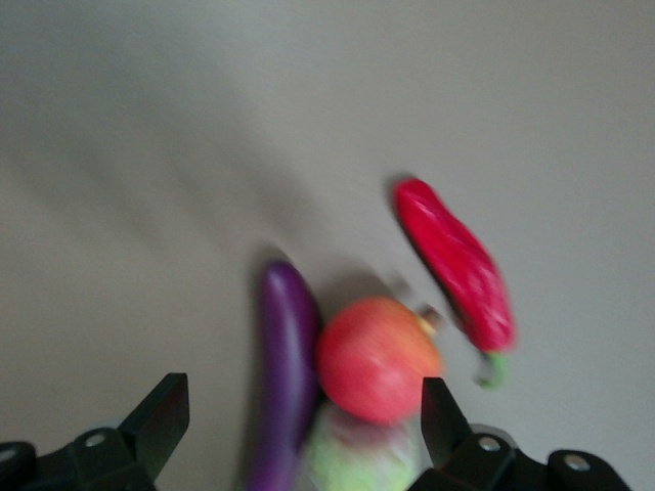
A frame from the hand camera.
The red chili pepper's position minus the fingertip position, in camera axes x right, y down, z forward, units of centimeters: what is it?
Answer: (9.3, -5.4, 8.8)
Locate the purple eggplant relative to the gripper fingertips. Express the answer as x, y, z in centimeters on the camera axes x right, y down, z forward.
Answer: (-1.5, -2.4, 8.0)
